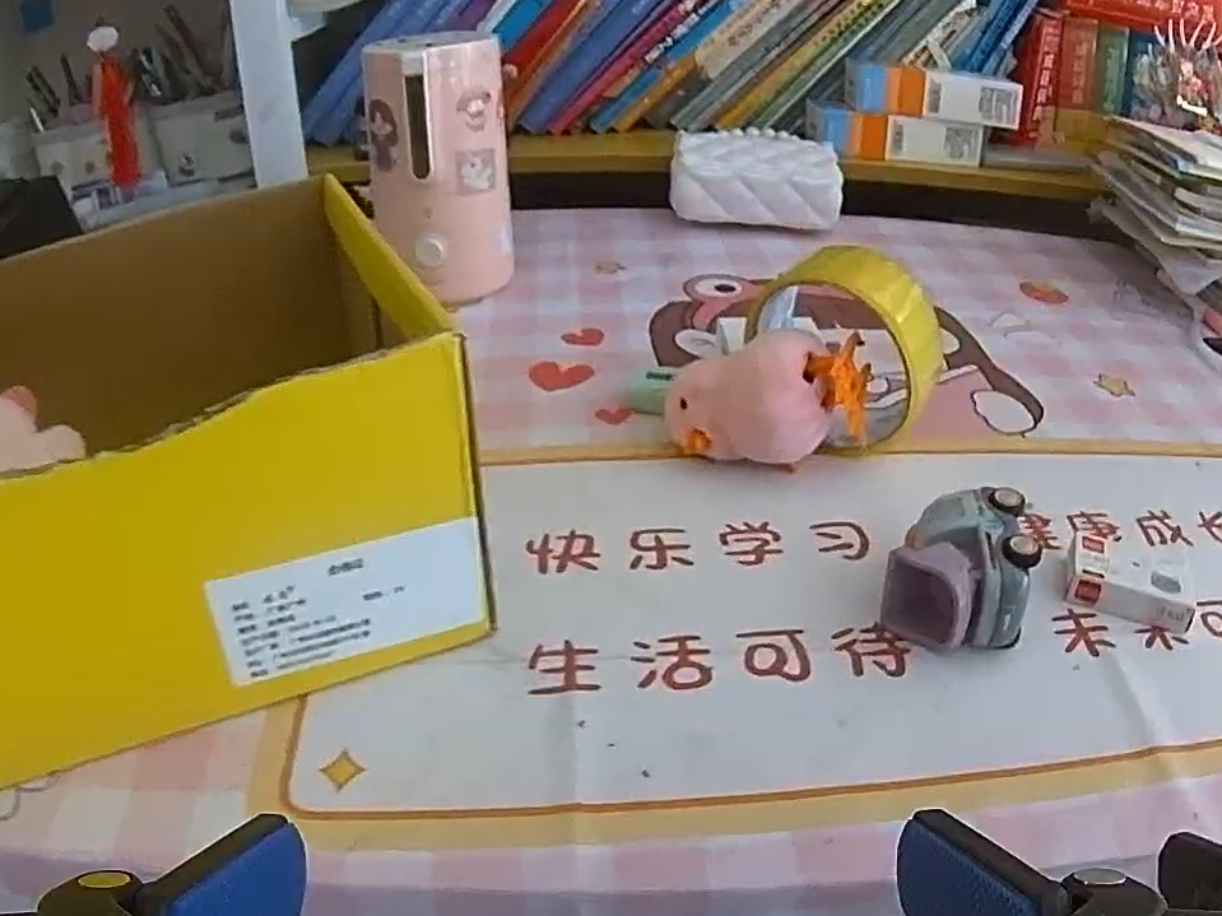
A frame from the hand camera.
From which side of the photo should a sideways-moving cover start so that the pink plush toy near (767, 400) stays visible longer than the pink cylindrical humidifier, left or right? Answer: left
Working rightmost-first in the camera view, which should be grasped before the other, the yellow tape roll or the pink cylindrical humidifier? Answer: the yellow tape roll
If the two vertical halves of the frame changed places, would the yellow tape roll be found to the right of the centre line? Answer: no
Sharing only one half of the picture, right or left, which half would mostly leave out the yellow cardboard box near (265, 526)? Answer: right
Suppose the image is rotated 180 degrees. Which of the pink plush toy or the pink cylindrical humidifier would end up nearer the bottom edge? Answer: the pink cylindrical humidifier
